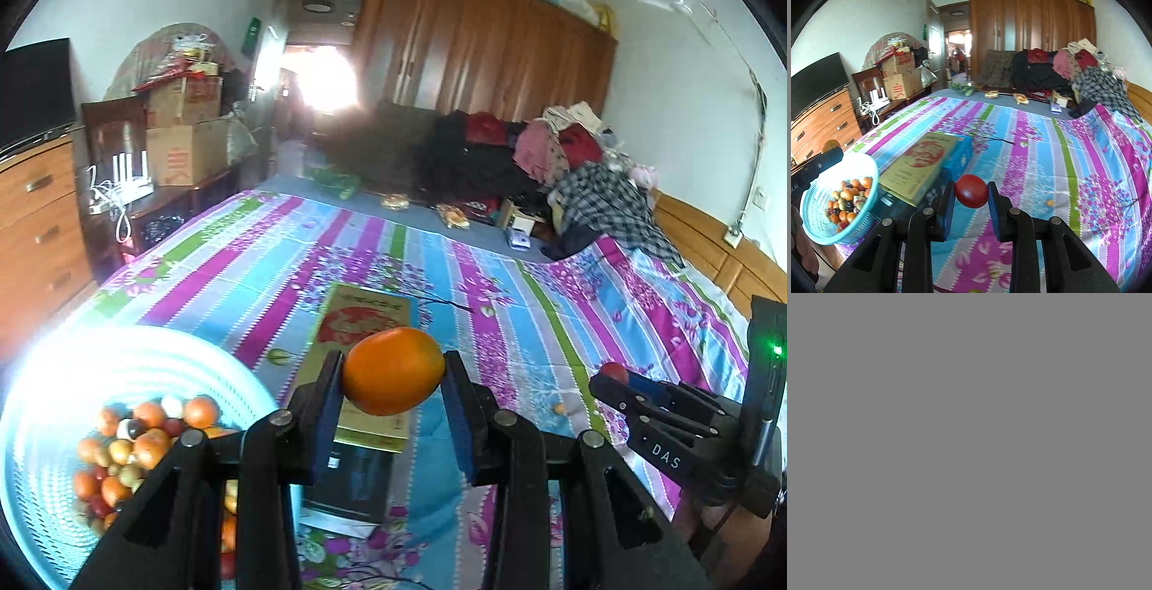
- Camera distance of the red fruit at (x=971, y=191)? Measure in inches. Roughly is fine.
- 4 inches
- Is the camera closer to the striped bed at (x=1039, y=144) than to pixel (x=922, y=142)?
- nope
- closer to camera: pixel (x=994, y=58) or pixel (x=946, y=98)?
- pixel (x=946, y=98)
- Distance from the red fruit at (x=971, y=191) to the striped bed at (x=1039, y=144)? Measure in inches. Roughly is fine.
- 23 inches
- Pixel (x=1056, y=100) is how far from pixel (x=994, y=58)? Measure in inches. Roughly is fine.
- 40 inches
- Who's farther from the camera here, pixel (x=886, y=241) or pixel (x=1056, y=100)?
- pixel (x=1056, y=100)
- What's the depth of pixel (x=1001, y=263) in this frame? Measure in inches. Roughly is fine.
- 9 inches
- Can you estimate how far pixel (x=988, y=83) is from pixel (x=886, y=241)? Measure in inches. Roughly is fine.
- 77 inches
